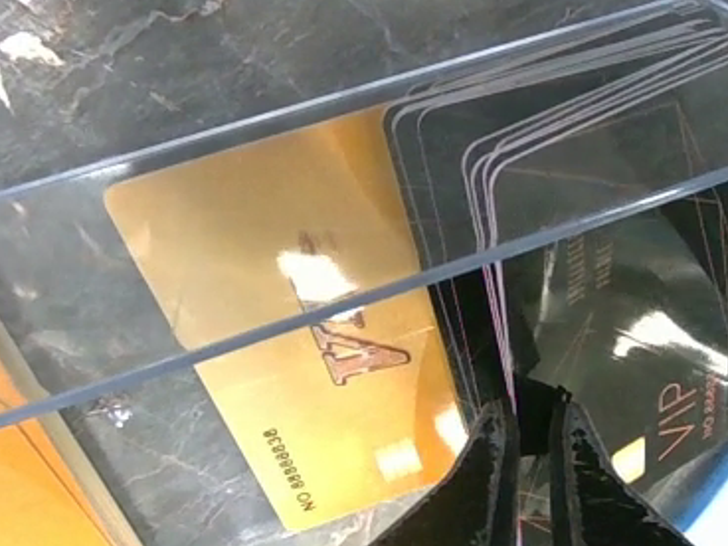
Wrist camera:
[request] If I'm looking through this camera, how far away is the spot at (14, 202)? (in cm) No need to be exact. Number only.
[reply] 15
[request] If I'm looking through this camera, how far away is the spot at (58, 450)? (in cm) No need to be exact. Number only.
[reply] 17
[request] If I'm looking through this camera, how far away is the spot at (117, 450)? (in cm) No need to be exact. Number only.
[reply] 18
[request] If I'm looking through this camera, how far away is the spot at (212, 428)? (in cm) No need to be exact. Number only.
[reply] 18
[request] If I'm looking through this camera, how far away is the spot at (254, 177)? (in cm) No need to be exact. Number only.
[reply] 15
